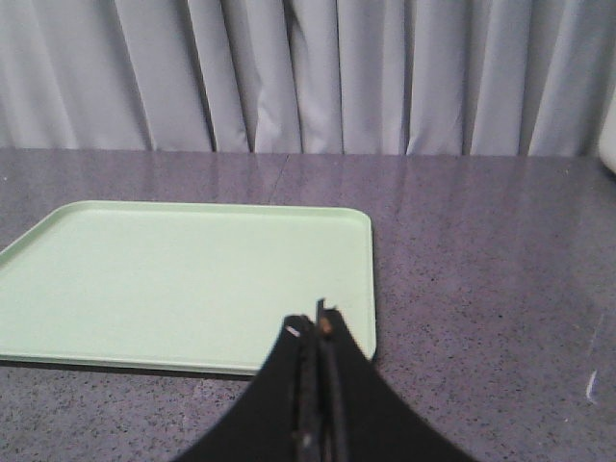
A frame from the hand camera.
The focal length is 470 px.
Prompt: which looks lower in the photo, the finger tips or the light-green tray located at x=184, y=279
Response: In the photo, the finger tips appear lower than the light-green tray located at x=184, y=279.

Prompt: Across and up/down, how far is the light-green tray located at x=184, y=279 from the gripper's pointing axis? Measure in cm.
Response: Go 11.9 cm to the left and 13.9 cm down.

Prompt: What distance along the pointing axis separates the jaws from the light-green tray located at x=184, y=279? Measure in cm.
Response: 30.0 cm from the fingertips.

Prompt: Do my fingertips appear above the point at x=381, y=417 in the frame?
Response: Yes.

